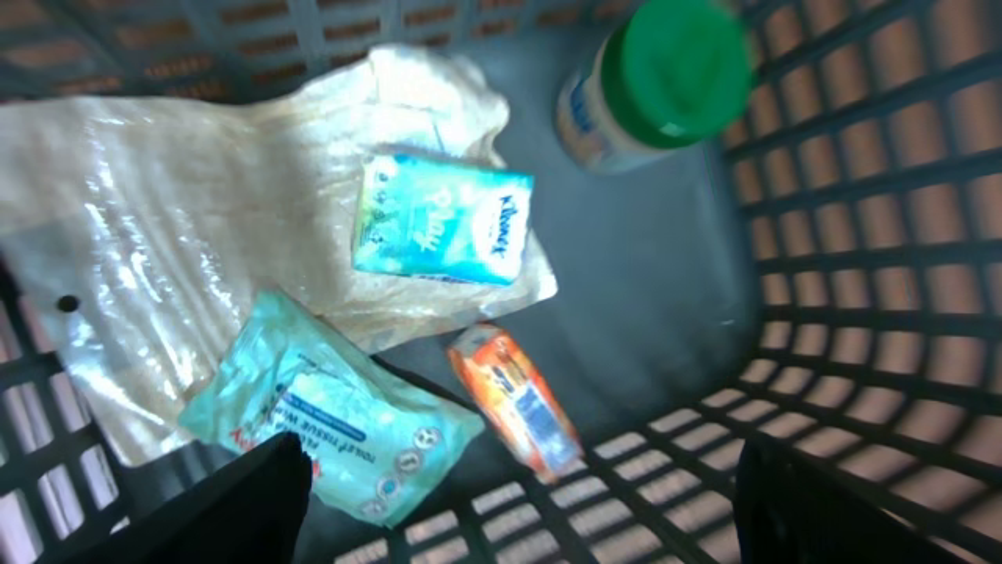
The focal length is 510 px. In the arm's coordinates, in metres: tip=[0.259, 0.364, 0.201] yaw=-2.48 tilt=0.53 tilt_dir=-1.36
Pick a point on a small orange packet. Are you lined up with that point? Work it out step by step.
Small orange packet: pixel (498, 375)
Going straight down, the gripper lands at: (414, 348)
Offset right in the picture ~ 0.034 m
Offset up in the picture ~ -0.008 m
Picture right, in the arm's axes = (cos(yaw), sin(yaw)) = (cos(-2.48), sin(-2.48)) = (-0.789, -0.614)
Picture up, in the arm's axes = (-sin(yaw), cos(yaw)) = (0.614, -0.789)
Move = offset right * picture right + offset up * picture up = 0.034 * (-0.789, -0.614) + (-0.008) * (0.614, -0.789) = (-0.032, -0.015) m
New position = tip + move = (0.259, 0.364) + (-0.032, -0.015) = (0.227, 0.349) m
Length of the move = sqrt((-0.032)**2 + (-0.015)**2) = 0.035 m
Lined up (within 0.02 m)? 0.035 >= 0.02, so no
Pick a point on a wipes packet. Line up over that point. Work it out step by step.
Wipes packet: pixel (384, 433)
Going straight down, the gripper lands at: (414, 348)
Offset right in the picture ~ -0.017 m
Offset up in the picture ~ -0.038 m
Picture right, in the arm's axes = (cos(yaw), sin(yaw)) = (cos(-2.48), sin(-2.48)) = (-0.789, -0.614)
Picture up, in the arm's axes = (-sin(yaw), cos(yaw)) = (0.614, -0.789)
Move = offset right * picture right + offset up * picture up = -0.017 * (-0.789, -0.614) + (-0.038) * (0.614, -0.789) = (-0.010, 0.040) m
New position = tip + move = (0.259, 0.364) + (-0.010, 0.040) = (0.249, 0.404) m
Length of the move = sqrt((-0.010)**2 + 0.040**2) = 0.041 m
Lined up to begin with (within 0.02 m)? 0.041 >= 0.02, so no
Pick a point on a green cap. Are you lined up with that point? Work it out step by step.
Green cap: pixel (677, 69)
Going straight down, the gripper lands at: (414, 348)
Offset right in the picture ~ 0.104 m
Offset up in the picture ~ 0.129 m
Picture right, in the arm's axes = (cos(yaw), sin(yaw)) = (cos(-2.48), sin(-2.48)) = (-0.789, -0.614)
Picture up, in the arm's axes = (-sin(yaw), cos(yaw)) = (0.614, -0.789)
Move = offset right * picture right + offset up * picture up = 0.104 * (-0.789, -0.614) + 0.129 * (0.614, -0.789) = (-0.003, -0.166) m
New position = tip + move = (0.259, 0.364) + (-0.003, -0.166) = (0.256, 0.198) m
Length of the move = sqrt((-0.003)**2 + (-0.166)**2) = 0.166 m
Lined up (within 0.02 m)? 0.166 >= 0.02, so no
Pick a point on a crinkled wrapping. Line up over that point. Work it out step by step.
Crinkled wrapping: pixel (179, 198)
Going straight down, the gripper lands at: (414, 348)
Offset right in the picture ~ -0.106 m
Offset up in the picture ~ 0.070 m
Picture right, in the arm's axes = (cos(yaw), sin(yaw)) = (cos(-2.48), sin(-2.48)) = (-0.789, -0.614)
Picture up, in the arm's axes = (-sin(yaw), cos(yaw)) = (0.614, -0.789)
Move = offset right * picture right + offset up * picture up = -0.106 * (-0.789, -0.614) + 0.070 * (0.614, -0.789) = (0.127, 0.010) m
New position = tip + move = (0.259, 0.364) + (0.127, 0.010) = (0.386, 0.374) m
Length of the move = sqrt(0.127**2 + 0.010**2) = 0.127 m
Lined up to begin with (within 0.02 m)? 0.127 >= 0.02, so no
